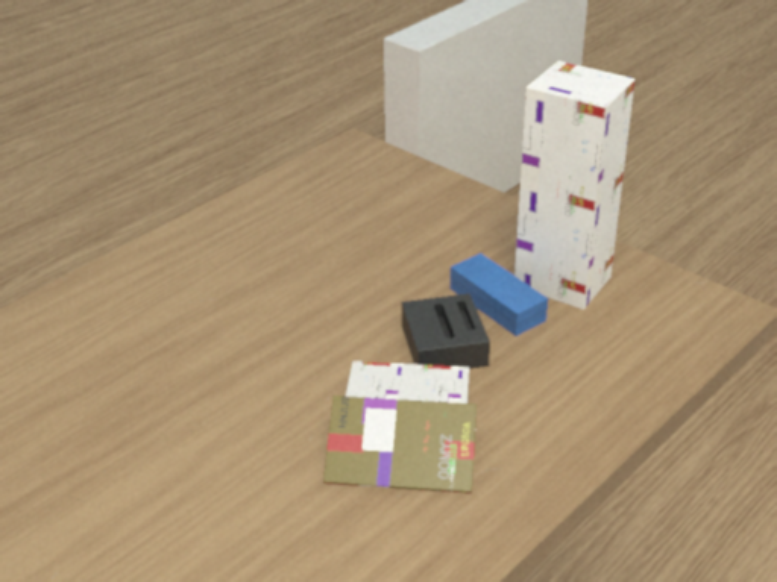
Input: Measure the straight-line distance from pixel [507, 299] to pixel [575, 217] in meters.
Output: 0.094
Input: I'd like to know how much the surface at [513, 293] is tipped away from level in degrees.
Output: 0
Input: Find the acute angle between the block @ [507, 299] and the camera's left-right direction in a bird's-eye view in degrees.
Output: 53
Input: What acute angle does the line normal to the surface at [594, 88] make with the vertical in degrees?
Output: 0
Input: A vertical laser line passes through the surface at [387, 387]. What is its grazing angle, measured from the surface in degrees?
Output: 90
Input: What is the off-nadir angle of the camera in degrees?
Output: 54
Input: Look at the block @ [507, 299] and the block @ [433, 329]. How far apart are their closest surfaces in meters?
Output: 0.014
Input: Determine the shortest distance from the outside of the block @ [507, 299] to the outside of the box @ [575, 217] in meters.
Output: 0.014
